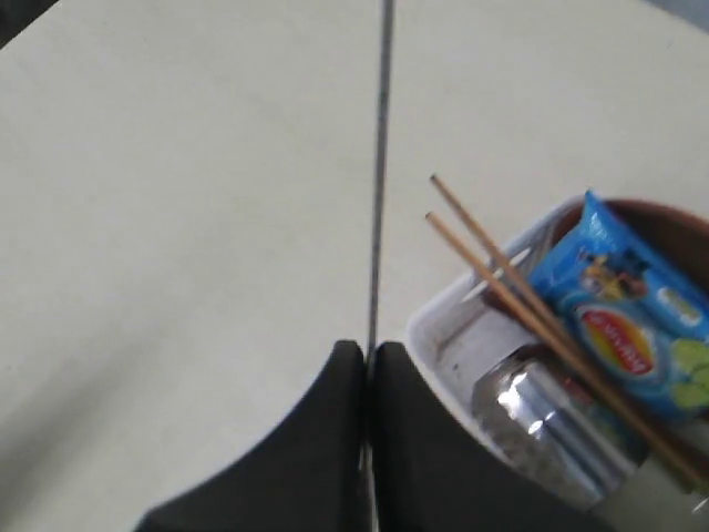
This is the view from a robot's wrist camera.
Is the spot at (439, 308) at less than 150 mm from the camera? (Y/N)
N
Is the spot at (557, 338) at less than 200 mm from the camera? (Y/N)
N
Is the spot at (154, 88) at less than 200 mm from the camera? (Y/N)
N
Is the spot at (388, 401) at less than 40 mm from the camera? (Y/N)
N
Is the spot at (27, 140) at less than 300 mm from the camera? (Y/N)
N
